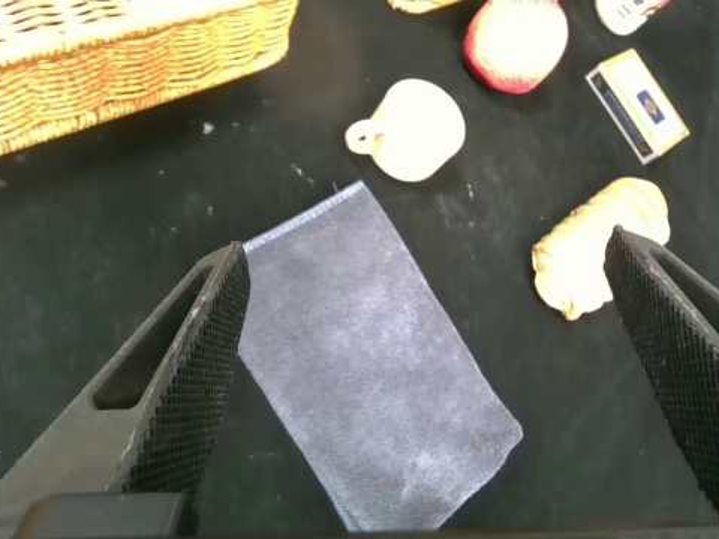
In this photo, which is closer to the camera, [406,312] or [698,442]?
[698,442]

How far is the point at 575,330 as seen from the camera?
334 mm

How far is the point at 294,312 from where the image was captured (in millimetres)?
257

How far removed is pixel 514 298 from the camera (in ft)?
1.057

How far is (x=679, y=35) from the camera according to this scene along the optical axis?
0.502m

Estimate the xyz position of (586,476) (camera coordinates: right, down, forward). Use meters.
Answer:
(0.145, 0.133, 0.300)

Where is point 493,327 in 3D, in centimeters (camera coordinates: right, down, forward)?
(8.7, 3.7, 30.9)

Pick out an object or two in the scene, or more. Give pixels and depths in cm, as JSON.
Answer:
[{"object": "cloth", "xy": [367, 382], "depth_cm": 25.6}]

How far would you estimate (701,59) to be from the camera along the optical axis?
50.5 centimetres

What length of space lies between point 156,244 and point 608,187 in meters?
0.324

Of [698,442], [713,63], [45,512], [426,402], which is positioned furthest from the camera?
[713,63]

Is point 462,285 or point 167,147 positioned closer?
point 167,147

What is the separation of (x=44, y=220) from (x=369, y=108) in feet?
0.647

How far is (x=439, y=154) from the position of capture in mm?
294

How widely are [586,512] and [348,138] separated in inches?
10.85

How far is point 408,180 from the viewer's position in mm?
313

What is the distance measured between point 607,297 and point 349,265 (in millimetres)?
183

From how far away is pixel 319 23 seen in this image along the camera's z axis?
1.076ft
